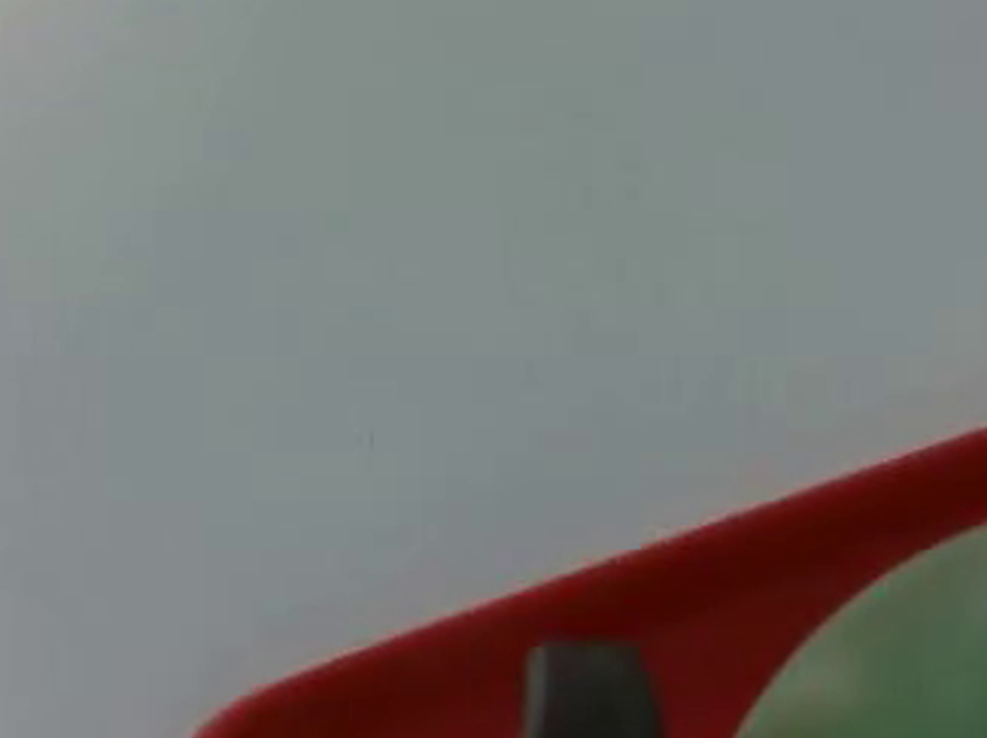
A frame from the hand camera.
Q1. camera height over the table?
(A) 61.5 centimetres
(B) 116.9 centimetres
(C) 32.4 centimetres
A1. (C)

